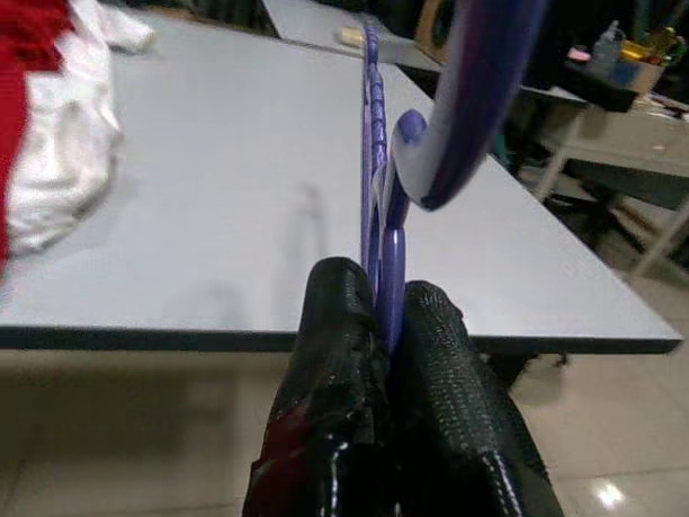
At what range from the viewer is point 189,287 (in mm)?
248

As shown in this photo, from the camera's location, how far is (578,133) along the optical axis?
103.6cm

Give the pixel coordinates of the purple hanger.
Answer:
[377,184]

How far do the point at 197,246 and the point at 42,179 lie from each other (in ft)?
0.29

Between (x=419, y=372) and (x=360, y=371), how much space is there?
0.01m

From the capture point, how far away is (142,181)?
0.32 metres

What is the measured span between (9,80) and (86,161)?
9.4 centimetres

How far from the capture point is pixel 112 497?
2.695 feet

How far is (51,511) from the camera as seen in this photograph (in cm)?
79.2

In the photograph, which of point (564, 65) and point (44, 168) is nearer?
point (44, 168)

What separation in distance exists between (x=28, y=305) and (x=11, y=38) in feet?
0.98

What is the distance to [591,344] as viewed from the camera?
11.88 inches

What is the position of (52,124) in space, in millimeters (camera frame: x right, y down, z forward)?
(-178, -82, 275)

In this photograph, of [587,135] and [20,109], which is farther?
[587,135]

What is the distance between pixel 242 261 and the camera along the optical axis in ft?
0.91

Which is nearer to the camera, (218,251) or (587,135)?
(218,251)

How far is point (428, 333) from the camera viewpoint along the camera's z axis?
7.2cm

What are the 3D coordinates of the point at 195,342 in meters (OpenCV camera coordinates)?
(-0.075, 0.042, 0.229)
